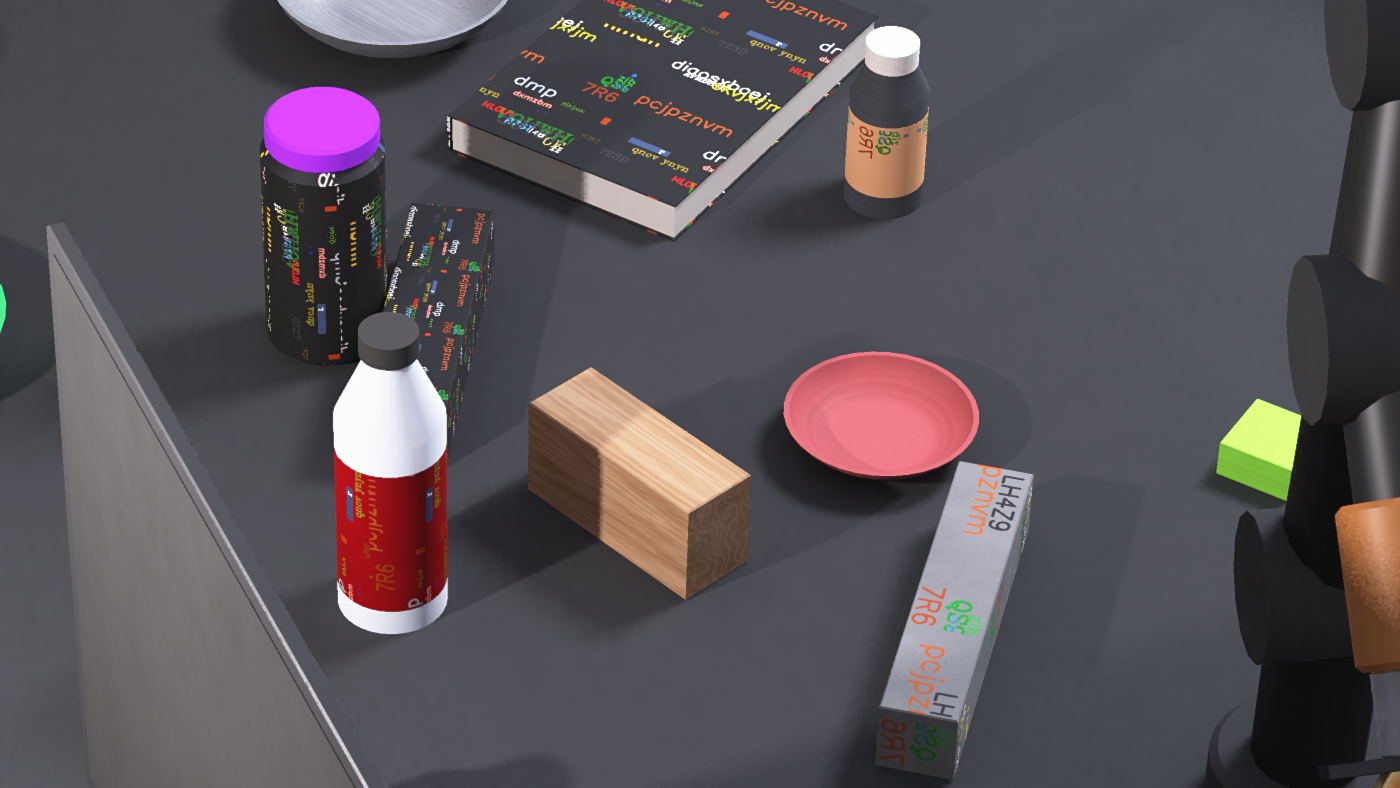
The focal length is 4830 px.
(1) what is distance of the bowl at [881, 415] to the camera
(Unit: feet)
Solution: 8.5 feet
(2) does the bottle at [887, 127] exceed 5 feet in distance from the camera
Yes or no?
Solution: yes
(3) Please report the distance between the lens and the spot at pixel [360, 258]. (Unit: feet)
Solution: 8.4 feet
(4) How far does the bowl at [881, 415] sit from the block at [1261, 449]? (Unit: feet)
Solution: 0.7 feet
